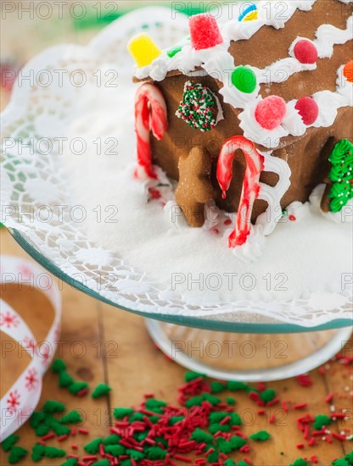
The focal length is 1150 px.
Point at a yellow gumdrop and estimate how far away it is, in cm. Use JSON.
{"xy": [143, 49], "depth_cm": 71.6}
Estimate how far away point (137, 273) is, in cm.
69.8
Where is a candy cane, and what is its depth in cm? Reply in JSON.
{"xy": [247, 183], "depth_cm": 69.0}
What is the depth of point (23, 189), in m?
0.760
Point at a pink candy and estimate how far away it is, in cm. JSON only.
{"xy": [204, 31], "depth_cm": 67.0}
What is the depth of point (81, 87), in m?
0.858
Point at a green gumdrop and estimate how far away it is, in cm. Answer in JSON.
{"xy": [243, 80], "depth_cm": 66.2}
